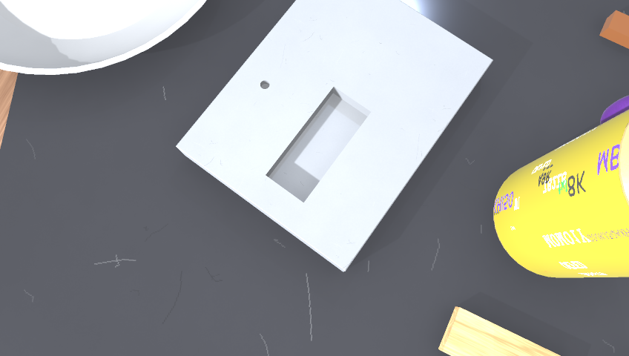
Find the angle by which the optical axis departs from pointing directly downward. 12 deg
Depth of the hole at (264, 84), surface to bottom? 0.005 metres
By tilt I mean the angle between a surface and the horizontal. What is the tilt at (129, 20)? 0 deg
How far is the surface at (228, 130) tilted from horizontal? 0 deg
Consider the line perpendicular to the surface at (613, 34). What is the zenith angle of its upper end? 89 deg
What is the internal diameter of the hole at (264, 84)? 0.005 metres
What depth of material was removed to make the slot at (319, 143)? 0.010 metres
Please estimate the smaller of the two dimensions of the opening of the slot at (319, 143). 0.026 metres
